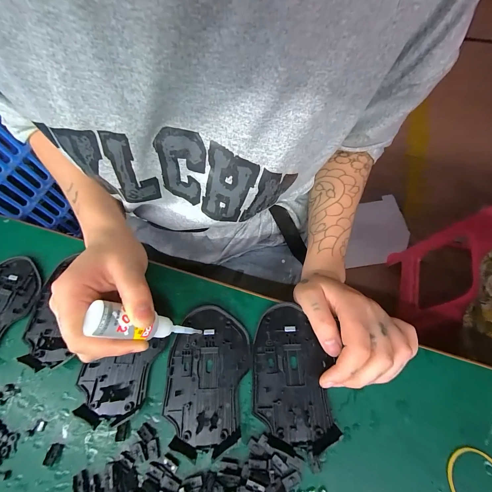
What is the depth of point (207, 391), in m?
0.218
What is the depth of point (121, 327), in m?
0.193
